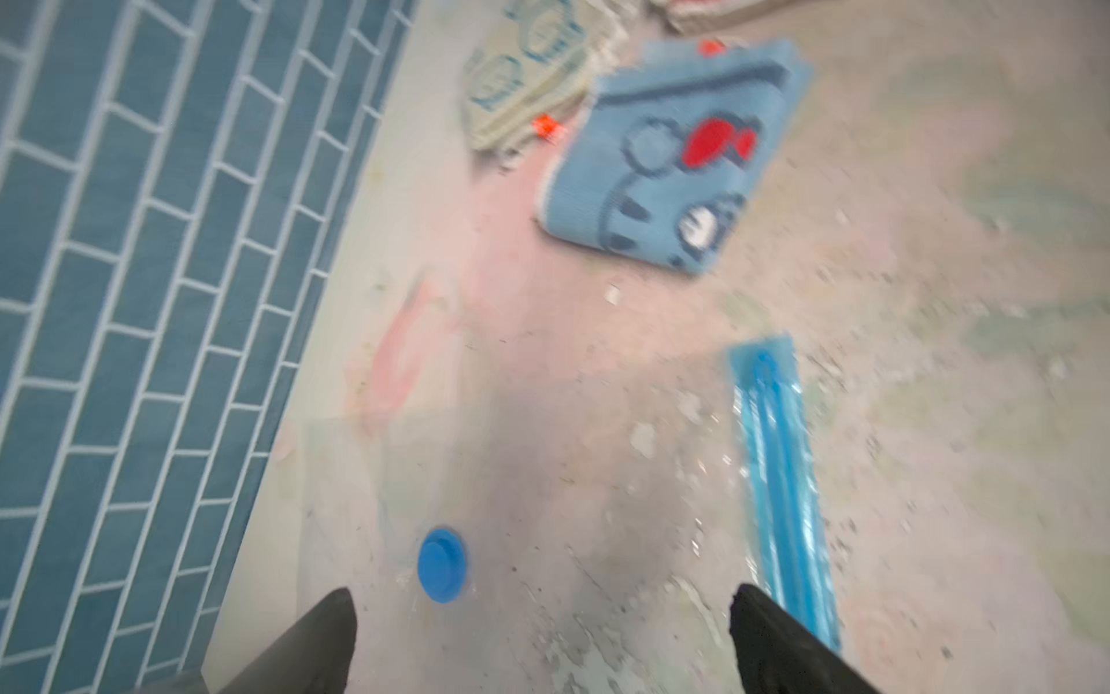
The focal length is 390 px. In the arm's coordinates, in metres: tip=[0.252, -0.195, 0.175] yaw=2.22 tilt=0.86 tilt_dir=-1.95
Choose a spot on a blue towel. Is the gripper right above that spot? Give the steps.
Blue towel: at (672, 150)
Where the gripper would land: (687, 517)
Gap right in the picture ≈ 0.015 m (measured in the arm's xy plane; from this camera angle, the point appears left of the landing spot)
Gap up in the picture ≈ 0.218 m
Picture right, in the arm's axes = (cos(yaw), sin(yaw)) = (cos(2.22), sin(2.22)) = (-0.605, 0.797)
Picture up, in the arm's axes = (-sin(yaw), cos(yaw)) = (-0.797, -0.605)
Move = gap right × picture right + gap up × picture up = 0.015 × (-0.605, 0.797) + 0.218 × (-0.797, -0.605) = (-0.183, -0.120) m
New position = tip + move = (0.252, -0.195) + (-0.183, -0.120) = (0.069, -0.315) m
Length of the move = √((-0.183)² + (-0.120)²) = 0.219 m
Lined up (within 0.02 m)? 0.219 ≥ 0.02, so no
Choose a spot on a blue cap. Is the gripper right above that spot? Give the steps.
Blue cap: at (441, 567)
Where the gripper would land: (687, 517)
Gap right in the picture ≈ -0.193 m
Gap up in the picture ≈ -0.044 m
Picture right, in the arm's axes = (cos(yaw), sin(yaw)) = (cos(2.22), sin(2.22)) = (-0.605, 0.797)
Picture up, in the arm's axes = (-sin(yaw), cos(yaw)) = (-0.797, -0.605)
Move = gap right × picture right + gap up × picture up = -0.193 × (-0.605, 0.797) + (-0.044) × (-0.797, -0.605) = (0.152, -0.127) m
New position = tip + move = (0.252, -0.195) + (0.152, -0.127) = (0.404, -0.322) m
Length of the move = √(0.152² + (-0.127)²) = 0.198 m
Lined up (within 0.02 m)? 0.198 ≥ 0.02, so no
